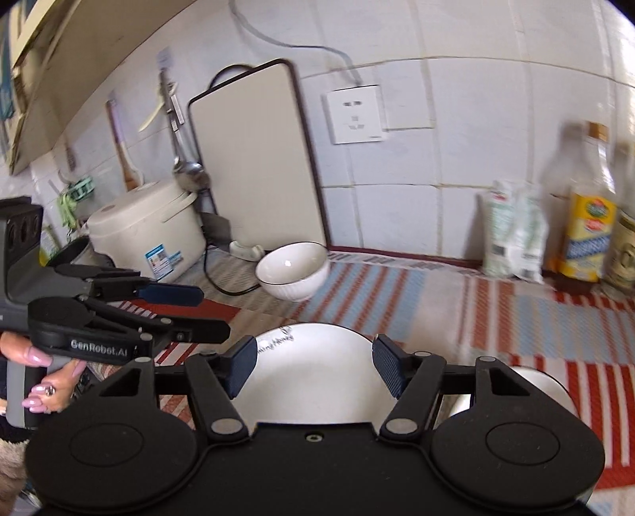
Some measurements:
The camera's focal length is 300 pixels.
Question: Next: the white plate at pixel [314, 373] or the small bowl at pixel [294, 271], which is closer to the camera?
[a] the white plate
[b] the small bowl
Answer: [a] the white plate

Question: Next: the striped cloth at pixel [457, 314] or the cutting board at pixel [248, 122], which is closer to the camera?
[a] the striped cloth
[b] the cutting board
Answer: [a] the striped cloth

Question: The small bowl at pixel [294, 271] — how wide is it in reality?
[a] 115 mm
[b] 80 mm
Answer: [a] 115 mm

